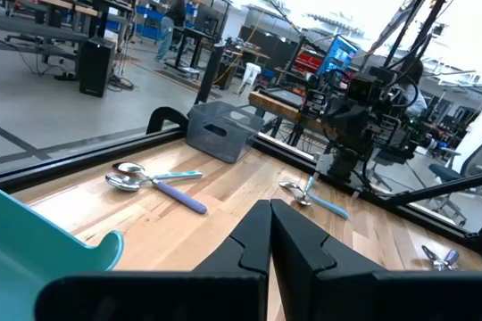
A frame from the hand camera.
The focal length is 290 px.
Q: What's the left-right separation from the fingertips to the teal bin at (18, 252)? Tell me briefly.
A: From here, 8.3 inches to the left.
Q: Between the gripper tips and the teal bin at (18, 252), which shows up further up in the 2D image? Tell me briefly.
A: The gripper tips are further up in the 2D image.
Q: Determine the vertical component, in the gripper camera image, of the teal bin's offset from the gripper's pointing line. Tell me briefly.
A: Looks like 4.1 inches down.
